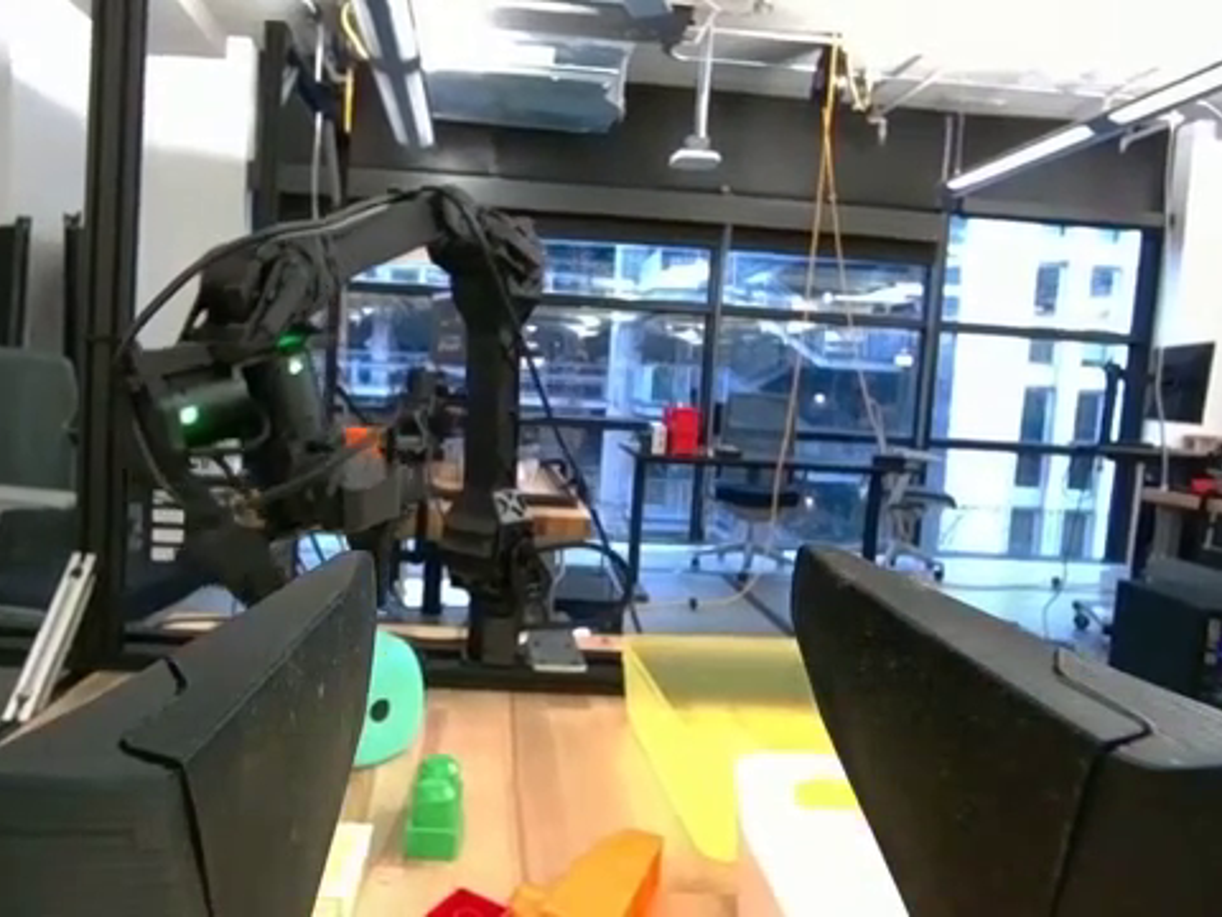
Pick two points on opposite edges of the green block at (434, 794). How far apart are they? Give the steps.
Actual size ≈ 5.9 cm
Edge pixels: (434, 757), (434, 859)
Size in pixels = 859 - 757 = 102 px
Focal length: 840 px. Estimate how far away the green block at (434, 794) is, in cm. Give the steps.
Depth = focal length · actual size / size in pixels = 840 · 5.9 / 102 = 48.6 cm
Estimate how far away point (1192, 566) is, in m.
3.45
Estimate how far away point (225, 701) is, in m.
0.07
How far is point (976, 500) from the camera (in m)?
4.40
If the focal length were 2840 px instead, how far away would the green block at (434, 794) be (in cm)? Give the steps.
Depth = focal length · actual size / size in pixels = 2840 · 5.9 / 102 = 164.3 cm
